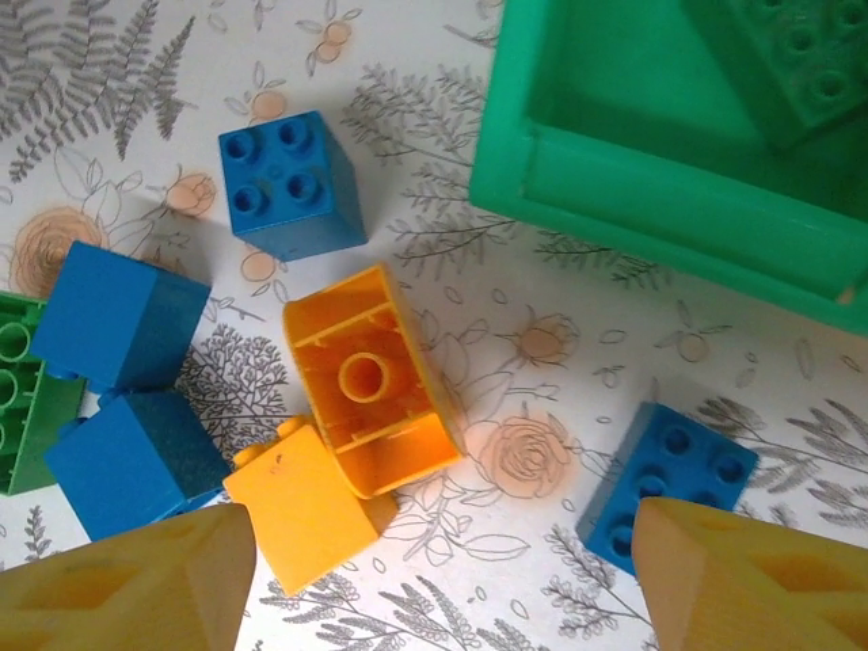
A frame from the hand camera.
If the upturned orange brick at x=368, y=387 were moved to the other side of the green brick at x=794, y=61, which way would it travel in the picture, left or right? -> Right.
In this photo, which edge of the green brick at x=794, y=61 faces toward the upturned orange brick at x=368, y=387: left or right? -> Left.
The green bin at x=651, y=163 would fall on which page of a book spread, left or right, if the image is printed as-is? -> Right.
